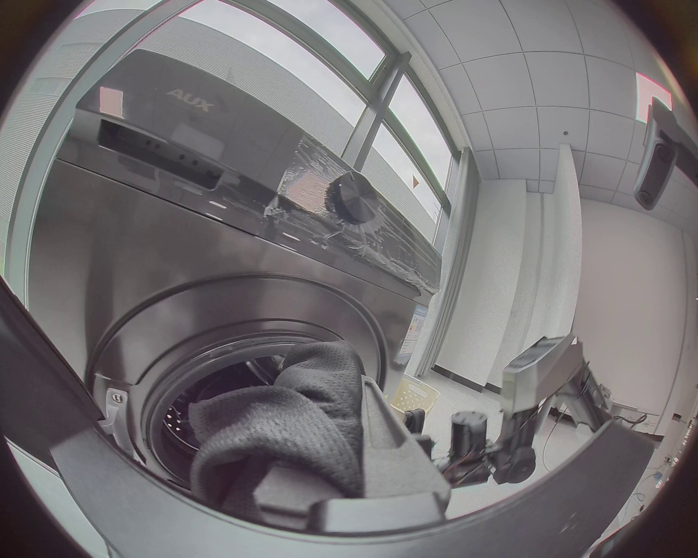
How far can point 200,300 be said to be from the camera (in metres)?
0.14

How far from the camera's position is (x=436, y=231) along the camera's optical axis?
6.640 ft

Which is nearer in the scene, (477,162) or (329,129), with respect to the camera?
(329,129)

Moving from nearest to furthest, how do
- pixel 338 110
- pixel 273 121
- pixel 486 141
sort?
pixel 273 121, pixel 338 110, pixel 486 141

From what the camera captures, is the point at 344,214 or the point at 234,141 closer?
the point at 234,141

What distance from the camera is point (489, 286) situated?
196.0 centimetres

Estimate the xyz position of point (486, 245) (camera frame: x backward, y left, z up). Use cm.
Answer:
(-205.3, -175.8, 41.3)

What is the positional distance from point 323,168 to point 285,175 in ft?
0.16

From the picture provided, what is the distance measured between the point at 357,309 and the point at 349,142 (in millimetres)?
1224

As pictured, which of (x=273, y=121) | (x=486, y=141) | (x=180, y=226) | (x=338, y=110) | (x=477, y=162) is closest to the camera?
(x=180, y=226)

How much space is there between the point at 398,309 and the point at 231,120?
33.3 cm

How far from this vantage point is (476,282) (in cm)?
205.9

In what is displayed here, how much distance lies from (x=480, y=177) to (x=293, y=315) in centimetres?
325.8

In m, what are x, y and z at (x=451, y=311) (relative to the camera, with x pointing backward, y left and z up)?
(-2.090, -1.242, -0.401)

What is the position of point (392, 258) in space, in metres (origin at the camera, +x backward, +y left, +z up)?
(-0.264, -0.062, 0.029)

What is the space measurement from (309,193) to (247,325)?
0.467ft

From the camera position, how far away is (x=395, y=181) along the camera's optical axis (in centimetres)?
137.8

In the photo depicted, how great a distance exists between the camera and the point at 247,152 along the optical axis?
0.413 feet

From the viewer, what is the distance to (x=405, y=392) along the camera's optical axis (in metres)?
0.90

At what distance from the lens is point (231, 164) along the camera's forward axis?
0.388 feet

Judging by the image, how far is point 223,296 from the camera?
14.8cm

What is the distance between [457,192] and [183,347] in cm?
247.8
